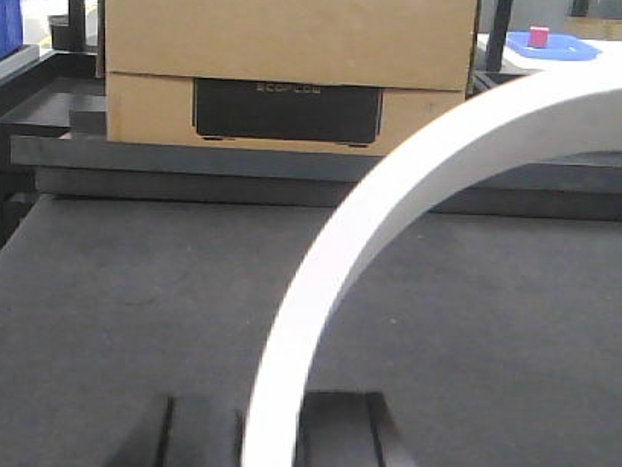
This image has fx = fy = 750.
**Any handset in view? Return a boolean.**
false

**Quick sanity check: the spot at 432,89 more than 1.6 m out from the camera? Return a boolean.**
false

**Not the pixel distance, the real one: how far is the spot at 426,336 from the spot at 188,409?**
0.646 m

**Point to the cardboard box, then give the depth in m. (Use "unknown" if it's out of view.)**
287,57, 0.933 m

